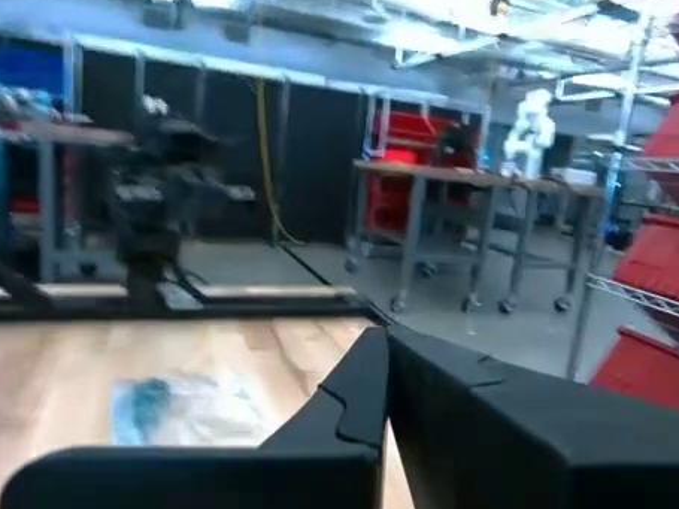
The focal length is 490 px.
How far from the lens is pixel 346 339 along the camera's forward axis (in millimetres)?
725

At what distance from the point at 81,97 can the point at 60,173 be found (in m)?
1.89

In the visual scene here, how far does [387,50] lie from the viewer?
5.57 metres

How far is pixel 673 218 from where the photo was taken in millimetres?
1298

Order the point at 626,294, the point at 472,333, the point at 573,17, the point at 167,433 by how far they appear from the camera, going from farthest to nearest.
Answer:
the point at 573,17, the point at 472,333, the point at 626,294, the point at 167,433

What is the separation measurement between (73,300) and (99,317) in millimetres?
55

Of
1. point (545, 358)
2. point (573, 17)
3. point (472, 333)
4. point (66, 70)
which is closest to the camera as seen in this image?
point (545, 358)

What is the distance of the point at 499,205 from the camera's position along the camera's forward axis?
3559 mm

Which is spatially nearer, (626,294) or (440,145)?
(626,294)

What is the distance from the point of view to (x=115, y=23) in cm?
427.9

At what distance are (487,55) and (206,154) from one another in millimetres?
5811

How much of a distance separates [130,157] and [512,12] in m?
5.70

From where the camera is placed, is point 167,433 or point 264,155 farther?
point 264,155

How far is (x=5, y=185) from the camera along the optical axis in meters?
2.27

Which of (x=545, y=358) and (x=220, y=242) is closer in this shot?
(x=545, y=358)

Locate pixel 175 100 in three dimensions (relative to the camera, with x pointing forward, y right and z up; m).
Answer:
(4.441, -1.508, 1.409)

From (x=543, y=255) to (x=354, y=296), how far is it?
11.830 feet

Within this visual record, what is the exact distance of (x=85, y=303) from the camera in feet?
2.29

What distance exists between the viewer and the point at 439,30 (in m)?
5.57

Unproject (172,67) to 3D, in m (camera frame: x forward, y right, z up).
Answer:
(4.385, -1.517, 1.689)

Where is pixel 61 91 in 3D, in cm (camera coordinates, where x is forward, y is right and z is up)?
(369.7, -213.5, 124.9)

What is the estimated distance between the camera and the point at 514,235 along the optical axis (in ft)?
12.76

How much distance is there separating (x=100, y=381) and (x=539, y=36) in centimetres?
594.8
